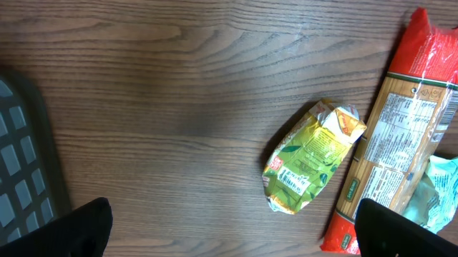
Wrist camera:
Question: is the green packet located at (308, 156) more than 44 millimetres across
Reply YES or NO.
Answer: YES

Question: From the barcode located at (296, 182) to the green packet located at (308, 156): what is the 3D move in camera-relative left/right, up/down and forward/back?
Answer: 8 millimetres right, 31 millimetres up, 14 millimetres back

